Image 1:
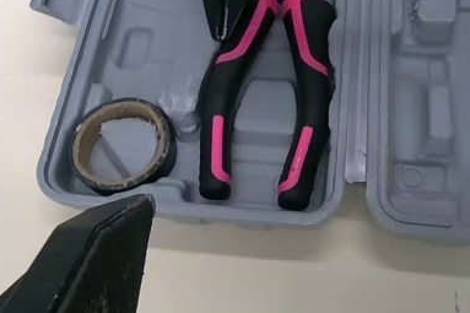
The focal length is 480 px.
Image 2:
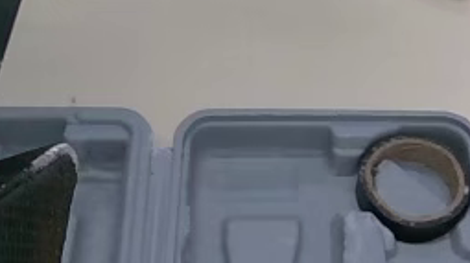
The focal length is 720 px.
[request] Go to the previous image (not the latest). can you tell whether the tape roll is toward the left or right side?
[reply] Left
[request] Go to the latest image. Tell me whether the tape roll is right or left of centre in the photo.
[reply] Right
